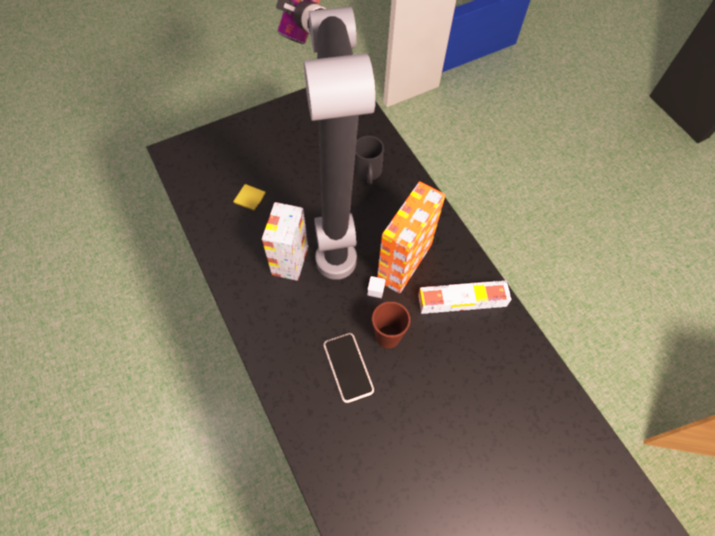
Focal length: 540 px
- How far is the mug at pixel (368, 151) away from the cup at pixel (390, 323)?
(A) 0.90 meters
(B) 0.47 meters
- B
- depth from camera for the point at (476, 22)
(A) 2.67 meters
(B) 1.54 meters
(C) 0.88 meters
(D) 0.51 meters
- A
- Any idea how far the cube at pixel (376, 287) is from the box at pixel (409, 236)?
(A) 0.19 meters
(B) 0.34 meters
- A
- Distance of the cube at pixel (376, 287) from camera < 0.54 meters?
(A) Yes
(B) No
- B
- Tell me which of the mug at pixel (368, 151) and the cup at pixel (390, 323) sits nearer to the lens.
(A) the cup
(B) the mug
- A
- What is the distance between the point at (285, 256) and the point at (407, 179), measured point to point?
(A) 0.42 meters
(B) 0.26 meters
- A
